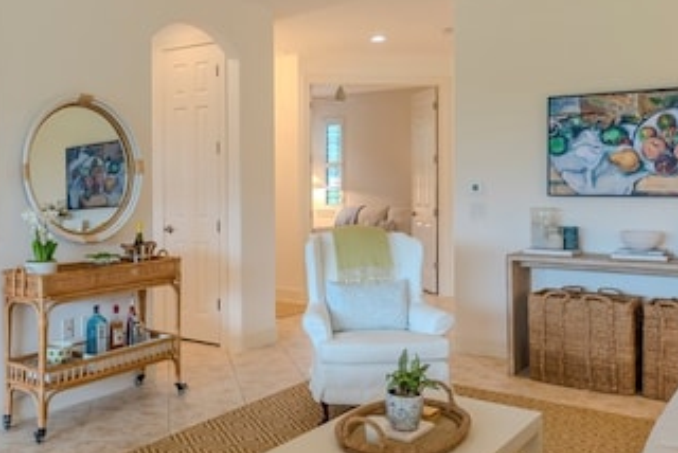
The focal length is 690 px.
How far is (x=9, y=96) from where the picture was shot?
135 inches

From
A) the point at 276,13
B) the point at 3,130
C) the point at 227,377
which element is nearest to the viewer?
the point at 3,130

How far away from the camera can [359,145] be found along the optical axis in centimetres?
923

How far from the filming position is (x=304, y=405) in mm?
4040

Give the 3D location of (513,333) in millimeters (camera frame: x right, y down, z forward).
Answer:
(1122, 693, 4733)

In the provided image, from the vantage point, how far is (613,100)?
4682 millimetres

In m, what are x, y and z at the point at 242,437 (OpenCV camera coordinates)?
(-0.50, 1.06, 3.51)

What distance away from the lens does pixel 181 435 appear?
3495 mm

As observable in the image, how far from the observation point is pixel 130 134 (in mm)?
4130

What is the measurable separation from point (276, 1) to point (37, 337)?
9.65 feet

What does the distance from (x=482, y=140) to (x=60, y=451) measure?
11.5 feet

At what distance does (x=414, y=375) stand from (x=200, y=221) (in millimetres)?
3252

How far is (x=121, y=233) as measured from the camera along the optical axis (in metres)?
4.18

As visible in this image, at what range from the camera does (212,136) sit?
5221mm

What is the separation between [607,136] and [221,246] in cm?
280

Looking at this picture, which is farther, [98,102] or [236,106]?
[236,106]

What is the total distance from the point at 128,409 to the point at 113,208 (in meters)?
1.19

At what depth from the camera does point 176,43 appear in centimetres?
538

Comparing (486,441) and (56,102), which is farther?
(56,102)

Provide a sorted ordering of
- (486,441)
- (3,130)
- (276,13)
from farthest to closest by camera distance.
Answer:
(276,13) > (3,130) > (486,441)

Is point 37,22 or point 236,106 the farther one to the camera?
point 236,106

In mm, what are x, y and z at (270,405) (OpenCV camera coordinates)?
(-411, 1027, 4004)

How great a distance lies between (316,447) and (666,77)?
3.52 m
